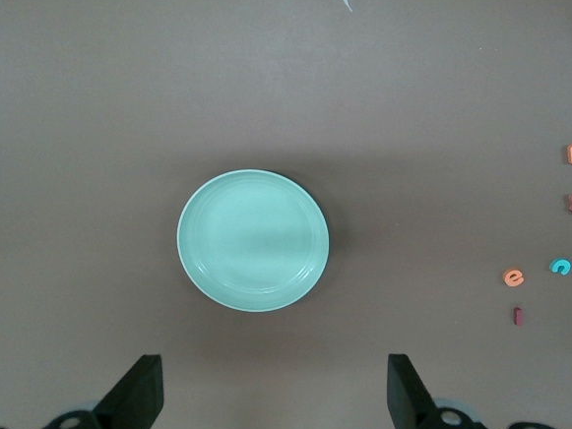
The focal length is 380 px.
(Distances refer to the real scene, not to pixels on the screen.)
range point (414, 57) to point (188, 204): 32.9 centimeters
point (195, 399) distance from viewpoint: 60.0 centimeters
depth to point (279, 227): 50.8 centimeters
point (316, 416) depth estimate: 60.2 centimeters
